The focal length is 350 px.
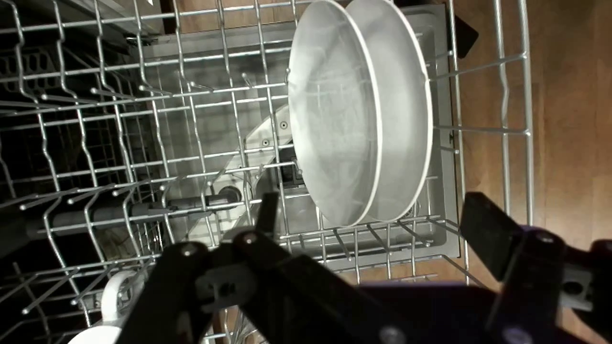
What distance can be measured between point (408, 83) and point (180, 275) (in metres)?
0.20

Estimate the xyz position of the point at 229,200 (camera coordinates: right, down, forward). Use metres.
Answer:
(-0.092, 0.032, 0.409)

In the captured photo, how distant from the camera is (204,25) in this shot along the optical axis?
88.1cm

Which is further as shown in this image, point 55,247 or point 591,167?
point 591,167

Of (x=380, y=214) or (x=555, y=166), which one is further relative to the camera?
(x=555, y=166)

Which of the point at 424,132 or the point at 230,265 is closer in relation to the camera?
the point at 230,265

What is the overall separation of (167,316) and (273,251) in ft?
0.12

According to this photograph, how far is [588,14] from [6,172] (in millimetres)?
1329

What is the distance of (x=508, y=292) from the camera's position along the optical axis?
83mm

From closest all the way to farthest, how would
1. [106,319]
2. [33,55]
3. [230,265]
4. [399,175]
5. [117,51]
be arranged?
[230,265], [399,175], [106,319], [33,55], [117,51]

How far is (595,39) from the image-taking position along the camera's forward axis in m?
0.98

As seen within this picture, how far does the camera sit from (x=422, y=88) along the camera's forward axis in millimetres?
234

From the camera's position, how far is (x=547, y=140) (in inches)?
40.24

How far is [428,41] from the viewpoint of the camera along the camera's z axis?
74.7 centimetres

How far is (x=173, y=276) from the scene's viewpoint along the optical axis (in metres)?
0.10

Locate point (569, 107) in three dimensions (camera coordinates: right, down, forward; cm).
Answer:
(75.1, -18.7, 100.9)

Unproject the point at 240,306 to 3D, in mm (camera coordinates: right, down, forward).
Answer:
(-23, 45, 118)

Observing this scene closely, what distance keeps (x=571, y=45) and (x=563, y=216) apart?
496 mm

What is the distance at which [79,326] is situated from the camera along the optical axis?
1.440 feet

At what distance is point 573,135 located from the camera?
3.344 ft

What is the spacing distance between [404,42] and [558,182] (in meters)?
1.05

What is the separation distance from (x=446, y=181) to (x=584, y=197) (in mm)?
618

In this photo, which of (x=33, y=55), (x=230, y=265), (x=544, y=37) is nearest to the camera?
(x=230, y=265)
